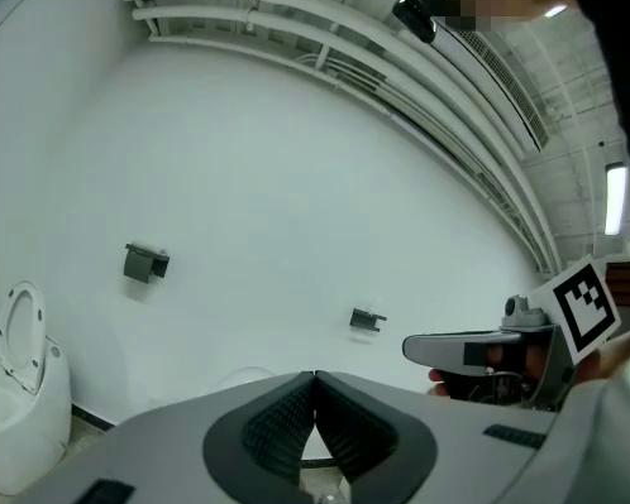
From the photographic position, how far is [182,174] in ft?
2.604

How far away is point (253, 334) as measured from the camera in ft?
2.663

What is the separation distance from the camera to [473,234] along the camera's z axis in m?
1.479

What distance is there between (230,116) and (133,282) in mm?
973

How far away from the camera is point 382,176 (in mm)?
1172

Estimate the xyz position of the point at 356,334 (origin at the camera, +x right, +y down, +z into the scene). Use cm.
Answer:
(22.9, 44.9, 97.8)

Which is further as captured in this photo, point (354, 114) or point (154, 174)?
point (354, 114)

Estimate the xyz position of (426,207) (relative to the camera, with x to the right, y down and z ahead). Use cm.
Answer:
(80.4, -33.5, 127.8)

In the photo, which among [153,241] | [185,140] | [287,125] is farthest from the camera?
[287,125]

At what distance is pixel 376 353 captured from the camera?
100.8 centimetres

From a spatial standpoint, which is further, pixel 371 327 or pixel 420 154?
pixel 420 154

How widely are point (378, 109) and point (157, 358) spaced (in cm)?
194.8

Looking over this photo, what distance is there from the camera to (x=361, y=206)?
1.084 m

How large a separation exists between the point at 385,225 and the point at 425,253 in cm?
38.5

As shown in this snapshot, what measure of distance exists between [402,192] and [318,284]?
84.8 centimetres

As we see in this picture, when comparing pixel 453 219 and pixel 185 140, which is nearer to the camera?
pixel 185 140

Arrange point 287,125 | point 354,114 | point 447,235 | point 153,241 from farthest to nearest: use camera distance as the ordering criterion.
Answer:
point 447,235, point 354,114, point 287,125, point 153,241

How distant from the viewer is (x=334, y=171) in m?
1.057

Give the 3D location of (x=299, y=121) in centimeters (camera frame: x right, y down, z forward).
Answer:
(-8.9, -76.8, 103.0)

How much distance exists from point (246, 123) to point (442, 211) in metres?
1.458

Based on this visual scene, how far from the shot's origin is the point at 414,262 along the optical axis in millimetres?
1172

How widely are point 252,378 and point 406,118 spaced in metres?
1.915

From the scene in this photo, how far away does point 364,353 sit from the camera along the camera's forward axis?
0.983m
